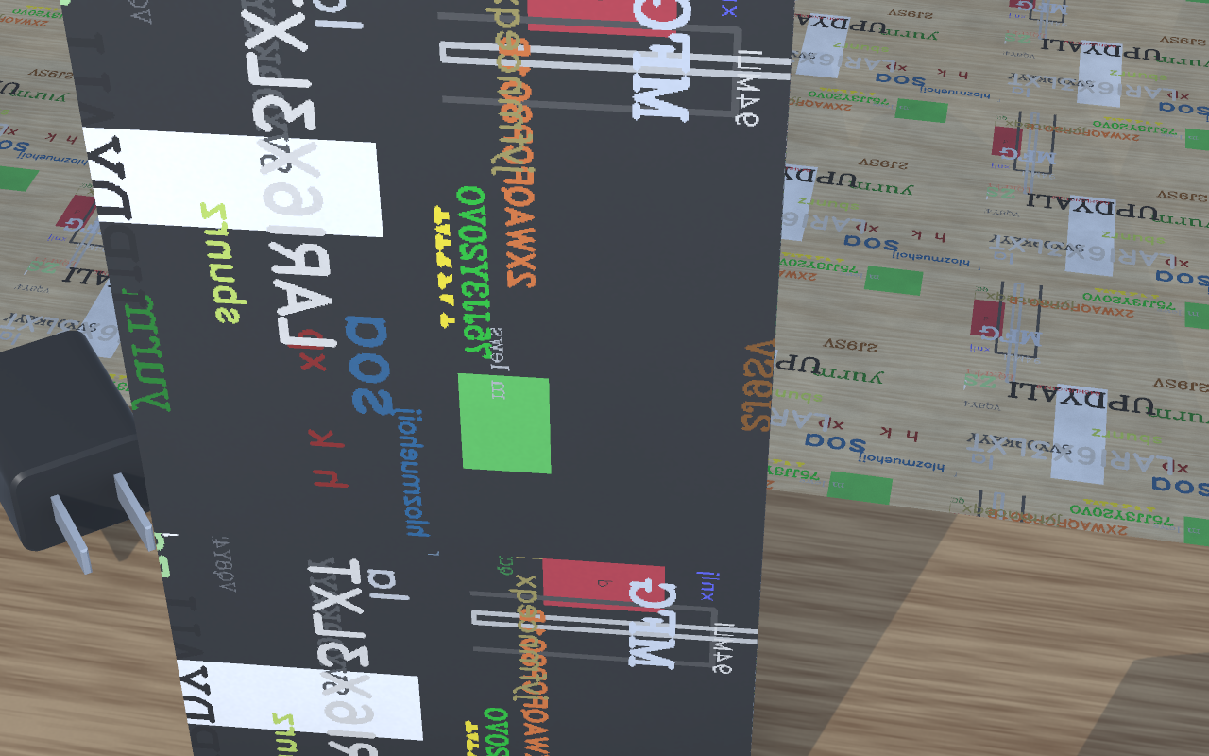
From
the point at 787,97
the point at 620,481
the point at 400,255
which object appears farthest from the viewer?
the point at 620,481

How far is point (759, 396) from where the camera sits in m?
0.324

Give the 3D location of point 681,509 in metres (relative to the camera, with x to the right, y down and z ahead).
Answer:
(0.011, 0.020, 0.340)

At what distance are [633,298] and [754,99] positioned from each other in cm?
3.7

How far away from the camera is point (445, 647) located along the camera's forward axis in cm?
36.4

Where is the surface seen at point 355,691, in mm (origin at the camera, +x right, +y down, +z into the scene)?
(-40, 51, 373)

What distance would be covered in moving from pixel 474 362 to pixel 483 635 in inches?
2.20

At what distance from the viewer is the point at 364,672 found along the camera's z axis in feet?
1.212

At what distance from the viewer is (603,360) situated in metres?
0.323

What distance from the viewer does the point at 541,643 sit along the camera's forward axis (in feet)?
1.185

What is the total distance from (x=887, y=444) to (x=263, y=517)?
4.430 feet

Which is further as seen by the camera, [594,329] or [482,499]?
[482,499]

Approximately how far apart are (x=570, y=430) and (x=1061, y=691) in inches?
5.27

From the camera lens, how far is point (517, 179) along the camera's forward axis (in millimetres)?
304

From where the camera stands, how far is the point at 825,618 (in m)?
0.433

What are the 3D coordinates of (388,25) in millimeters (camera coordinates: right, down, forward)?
(-27, -45, 291)

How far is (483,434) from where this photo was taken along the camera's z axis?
1.096 ft

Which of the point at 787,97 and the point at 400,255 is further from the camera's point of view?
the point at 400,255

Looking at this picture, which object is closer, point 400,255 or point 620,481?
point 400,255

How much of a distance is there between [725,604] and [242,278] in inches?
3.56

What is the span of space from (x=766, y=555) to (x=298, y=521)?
12.6 centimetres

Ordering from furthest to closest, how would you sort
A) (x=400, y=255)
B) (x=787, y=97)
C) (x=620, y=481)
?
(x=620, y=481), (x=400, y=255), (x=787, y=97)

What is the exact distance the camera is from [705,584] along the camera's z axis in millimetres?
349
